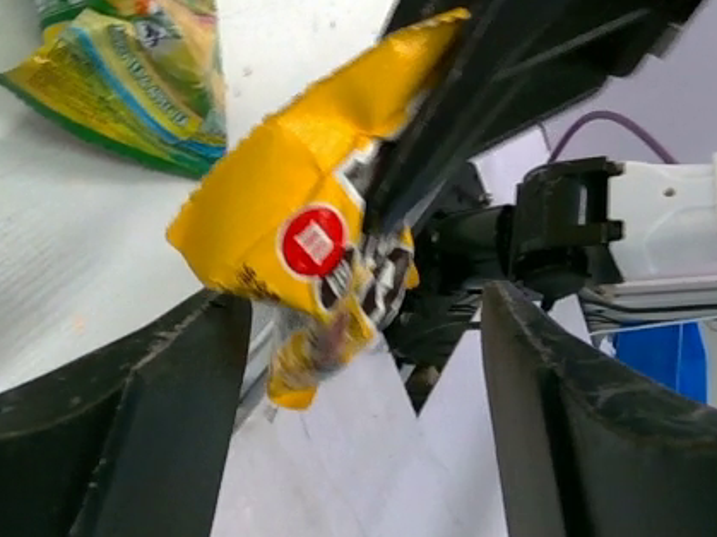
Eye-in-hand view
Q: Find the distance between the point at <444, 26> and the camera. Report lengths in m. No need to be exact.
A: 0.12 m
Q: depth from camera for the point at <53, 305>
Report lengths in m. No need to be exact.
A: 0.28 m
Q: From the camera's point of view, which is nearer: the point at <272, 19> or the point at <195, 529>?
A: The point at <195, 529>
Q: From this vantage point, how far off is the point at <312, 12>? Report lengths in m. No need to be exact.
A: 0.43 m
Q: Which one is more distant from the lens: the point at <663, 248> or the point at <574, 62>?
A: The point at <663, 248>
